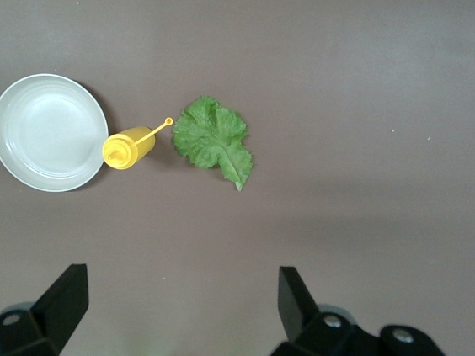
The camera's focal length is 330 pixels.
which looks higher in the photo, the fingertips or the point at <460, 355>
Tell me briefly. The fingertips are higher in the photo.
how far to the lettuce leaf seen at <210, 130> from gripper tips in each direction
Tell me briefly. Shift 1.9 cm to the right, 5.6 cm up and 39.3 cm forward.
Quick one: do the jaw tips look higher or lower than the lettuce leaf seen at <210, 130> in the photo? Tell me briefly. The jaw tips are lower in the photo.
